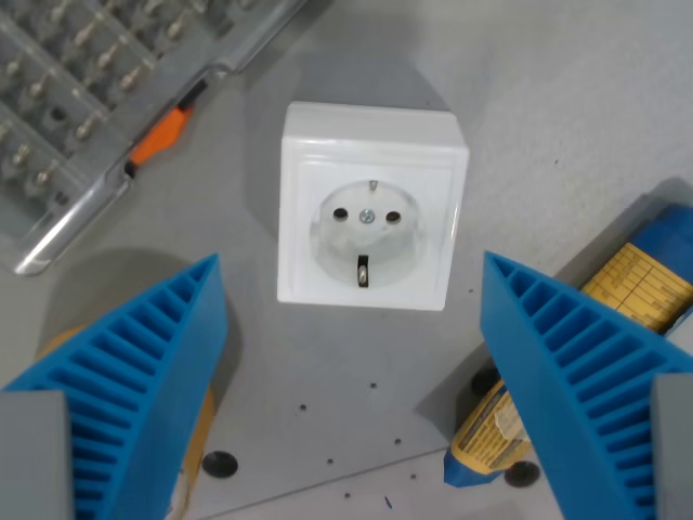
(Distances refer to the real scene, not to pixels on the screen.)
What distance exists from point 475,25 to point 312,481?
23.1 centimetres

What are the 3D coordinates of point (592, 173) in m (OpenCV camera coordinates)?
(0.097, -0.037, 0.264)

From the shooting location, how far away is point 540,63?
9.62 inches

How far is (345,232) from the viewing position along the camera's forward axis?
0.237m

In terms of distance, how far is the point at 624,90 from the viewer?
0.249 meters

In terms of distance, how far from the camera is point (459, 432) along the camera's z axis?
0.990 feet

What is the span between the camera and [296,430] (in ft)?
1.058

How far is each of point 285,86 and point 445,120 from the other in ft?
0.201

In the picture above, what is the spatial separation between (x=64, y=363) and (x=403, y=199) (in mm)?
149

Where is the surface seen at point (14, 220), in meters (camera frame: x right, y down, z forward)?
(-0.127, -0.018, 0.251)

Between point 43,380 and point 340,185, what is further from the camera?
point 340,185

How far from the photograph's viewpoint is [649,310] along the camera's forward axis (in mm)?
258

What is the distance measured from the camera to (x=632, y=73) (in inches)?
9.71

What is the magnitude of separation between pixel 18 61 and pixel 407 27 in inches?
5.30

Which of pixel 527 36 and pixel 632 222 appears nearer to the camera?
pixel 527 36

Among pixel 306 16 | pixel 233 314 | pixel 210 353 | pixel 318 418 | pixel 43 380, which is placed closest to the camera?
pixel 43 380

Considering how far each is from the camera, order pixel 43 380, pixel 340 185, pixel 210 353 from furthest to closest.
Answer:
pixel 340 185, pixel 210 353, pixel 43 380

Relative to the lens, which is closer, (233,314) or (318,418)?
(233,314)

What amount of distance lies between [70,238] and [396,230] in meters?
0.126

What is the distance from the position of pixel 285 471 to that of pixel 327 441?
2.9 centimetres

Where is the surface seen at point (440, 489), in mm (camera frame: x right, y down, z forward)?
(47, 115, 341)

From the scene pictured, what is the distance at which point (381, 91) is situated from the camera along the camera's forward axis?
24.8cm

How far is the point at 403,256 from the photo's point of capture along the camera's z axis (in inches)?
9.12
